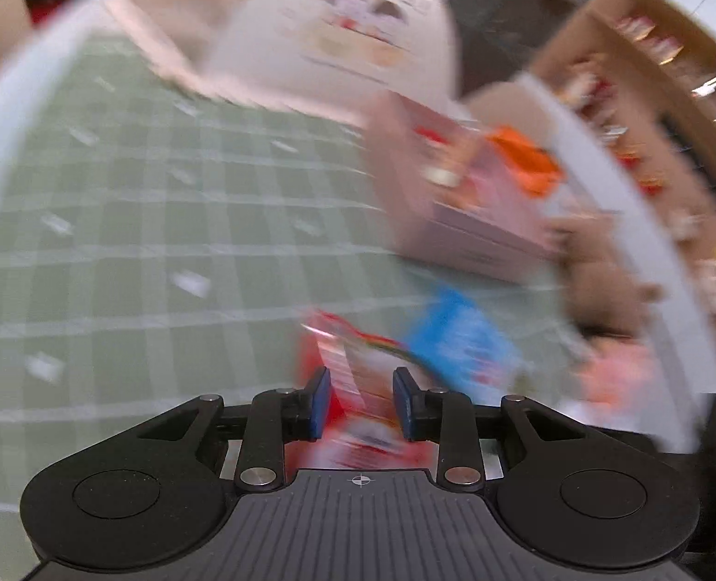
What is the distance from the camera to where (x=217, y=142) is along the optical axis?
27.3cm

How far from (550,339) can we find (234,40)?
506 mm

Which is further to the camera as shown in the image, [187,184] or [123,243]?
[187,184]

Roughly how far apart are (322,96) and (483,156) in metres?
0.242

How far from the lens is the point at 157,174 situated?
22.5 centimetres

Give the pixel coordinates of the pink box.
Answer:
[470,209]

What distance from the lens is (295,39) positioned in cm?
32.6

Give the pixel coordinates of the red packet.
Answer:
[359, 403]

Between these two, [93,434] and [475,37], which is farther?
[475,37]

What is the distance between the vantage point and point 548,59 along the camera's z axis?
1.129 m

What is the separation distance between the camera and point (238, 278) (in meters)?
0.216

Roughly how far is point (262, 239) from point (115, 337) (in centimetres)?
12.4

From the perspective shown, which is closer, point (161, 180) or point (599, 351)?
point (161, 180)

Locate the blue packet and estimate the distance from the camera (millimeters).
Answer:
[461,343], 261 millimeters

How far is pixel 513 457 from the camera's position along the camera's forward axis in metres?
0.074

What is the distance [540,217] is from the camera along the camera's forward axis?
0.379 m

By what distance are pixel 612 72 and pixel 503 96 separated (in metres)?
0.618

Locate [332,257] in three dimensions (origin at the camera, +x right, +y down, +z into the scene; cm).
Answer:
(-2.0, -2.6, 26.5)

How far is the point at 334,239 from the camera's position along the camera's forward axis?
276mm

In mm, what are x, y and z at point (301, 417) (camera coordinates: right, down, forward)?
(-16, 37, 94)
